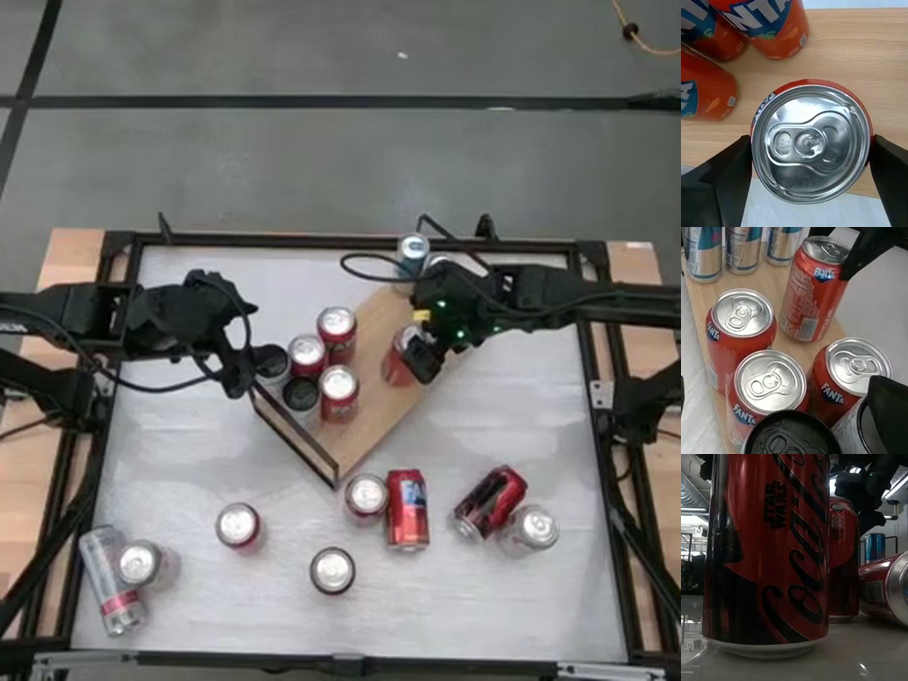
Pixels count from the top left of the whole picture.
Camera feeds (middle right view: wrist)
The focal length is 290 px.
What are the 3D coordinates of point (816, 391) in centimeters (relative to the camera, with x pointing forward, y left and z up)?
(24.3, -1.7, -4.2)

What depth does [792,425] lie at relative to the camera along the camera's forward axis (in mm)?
169

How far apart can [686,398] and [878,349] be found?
0.241m

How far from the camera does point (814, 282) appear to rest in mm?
293

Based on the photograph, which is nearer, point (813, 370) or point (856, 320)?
point (813, 370)

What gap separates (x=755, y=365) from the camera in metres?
0.222

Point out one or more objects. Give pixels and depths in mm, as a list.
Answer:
- black-topped can [790,452]: 159 mm
- red Fanta can [766,383]: 216 mm

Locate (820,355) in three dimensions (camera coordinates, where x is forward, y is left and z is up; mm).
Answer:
(247, -20, -13)

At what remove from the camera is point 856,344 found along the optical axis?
25.2 centimetres

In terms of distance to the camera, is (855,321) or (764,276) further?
(855,321)

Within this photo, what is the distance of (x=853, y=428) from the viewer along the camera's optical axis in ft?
0.593

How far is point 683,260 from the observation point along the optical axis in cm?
44.4

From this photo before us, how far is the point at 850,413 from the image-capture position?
0.194 meters

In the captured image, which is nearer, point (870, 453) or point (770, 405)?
point (870, 453)

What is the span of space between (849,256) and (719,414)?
215 millimetres

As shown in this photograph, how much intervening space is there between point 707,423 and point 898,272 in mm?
452

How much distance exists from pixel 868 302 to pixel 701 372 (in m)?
0.309

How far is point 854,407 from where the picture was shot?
0.632 ft
